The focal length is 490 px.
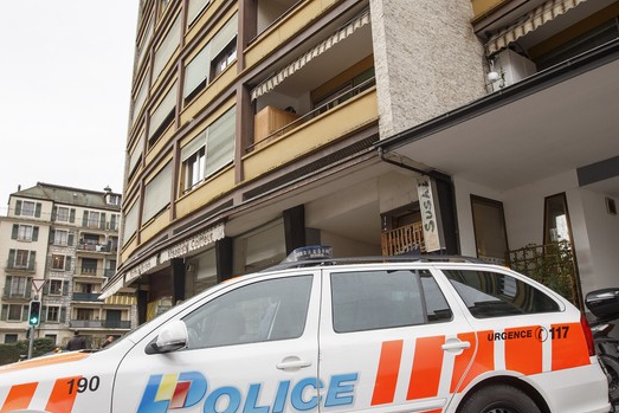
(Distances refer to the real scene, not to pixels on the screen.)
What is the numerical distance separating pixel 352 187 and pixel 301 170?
3.69 feet

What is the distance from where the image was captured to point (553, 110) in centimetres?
685

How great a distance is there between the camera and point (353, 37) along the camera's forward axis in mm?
10703

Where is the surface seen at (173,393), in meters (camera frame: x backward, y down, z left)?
(-2.73, 1.08, 0.79)

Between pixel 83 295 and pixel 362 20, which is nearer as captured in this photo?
pixel 362 20

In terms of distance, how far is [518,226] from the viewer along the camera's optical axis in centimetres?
960

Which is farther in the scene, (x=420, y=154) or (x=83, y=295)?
(x=83, y=295)

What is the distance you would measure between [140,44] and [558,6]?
20.4 meters

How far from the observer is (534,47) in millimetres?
11469

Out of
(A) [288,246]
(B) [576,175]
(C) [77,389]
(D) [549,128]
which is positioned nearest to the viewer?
(C) [77,389]

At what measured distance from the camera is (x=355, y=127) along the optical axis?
8804mm

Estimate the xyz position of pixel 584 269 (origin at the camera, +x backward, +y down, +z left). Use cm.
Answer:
(-865, 111, -478)

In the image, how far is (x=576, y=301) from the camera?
27.7ft

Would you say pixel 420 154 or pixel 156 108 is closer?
pixel 420 154

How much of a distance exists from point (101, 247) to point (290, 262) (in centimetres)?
5836

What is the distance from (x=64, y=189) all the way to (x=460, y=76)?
57740mm

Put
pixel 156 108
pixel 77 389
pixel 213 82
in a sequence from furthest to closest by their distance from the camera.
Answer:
pixel 156 108 → pixel 213 82 → pixel 77 389

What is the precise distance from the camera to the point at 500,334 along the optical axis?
3.44m

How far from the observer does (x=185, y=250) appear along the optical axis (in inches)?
496

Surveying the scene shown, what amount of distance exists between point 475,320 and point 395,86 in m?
5.87

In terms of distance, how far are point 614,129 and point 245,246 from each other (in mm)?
8460

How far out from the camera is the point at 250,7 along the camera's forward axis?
13.4m

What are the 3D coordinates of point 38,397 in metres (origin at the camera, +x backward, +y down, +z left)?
(-2.56, 1.04, 1.48)
